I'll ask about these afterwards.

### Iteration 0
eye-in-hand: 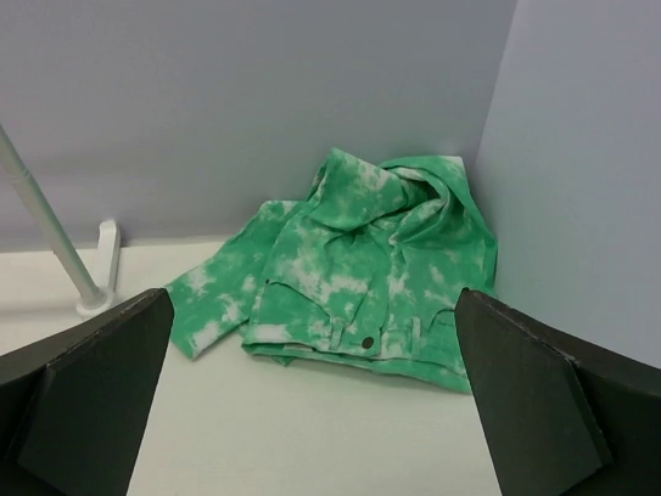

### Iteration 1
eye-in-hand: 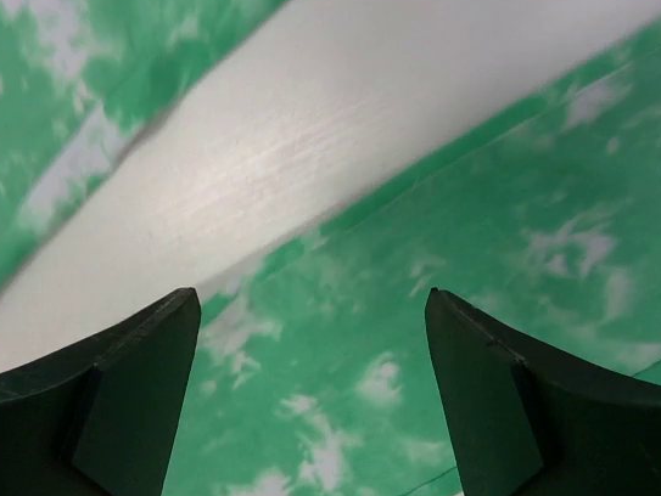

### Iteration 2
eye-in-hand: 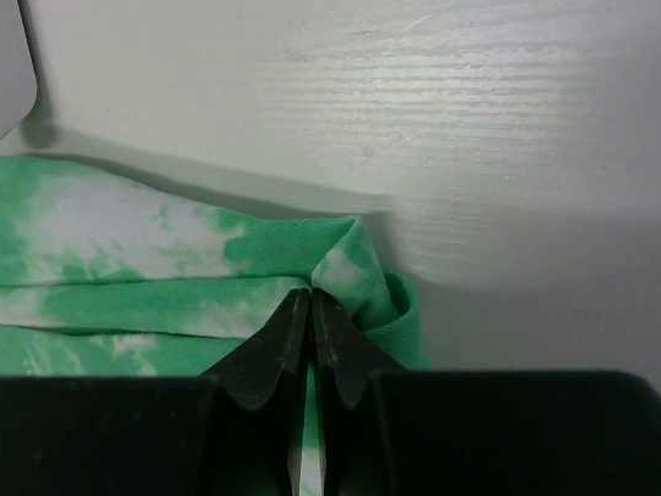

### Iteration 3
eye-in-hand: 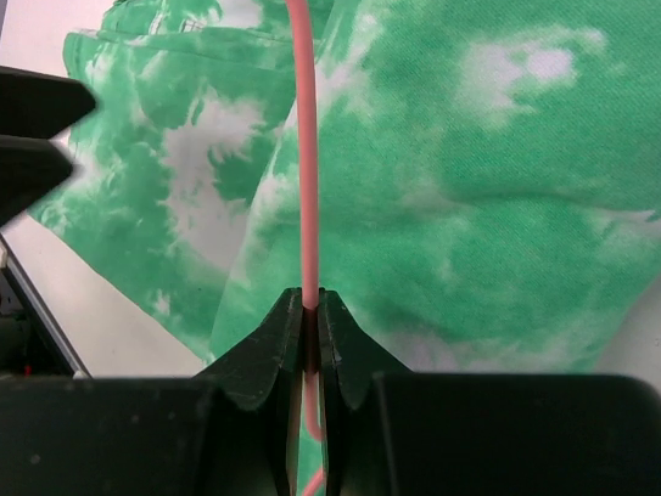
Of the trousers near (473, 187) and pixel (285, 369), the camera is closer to pixel (285, 369).
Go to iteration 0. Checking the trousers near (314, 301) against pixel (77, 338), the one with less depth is pixel (77, 338).
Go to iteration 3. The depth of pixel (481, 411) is 0.033 metres.
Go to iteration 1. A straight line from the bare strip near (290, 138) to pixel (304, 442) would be 0.164 metres long.
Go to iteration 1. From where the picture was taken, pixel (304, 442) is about 0.266 metres away.
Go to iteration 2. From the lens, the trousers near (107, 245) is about 0.154 metres away.
